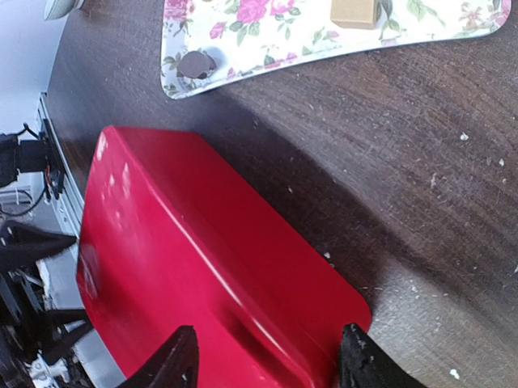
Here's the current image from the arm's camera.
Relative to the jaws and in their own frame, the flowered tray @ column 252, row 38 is 1 centimeter left, 11 centimeters up and 11 centimeters forward.
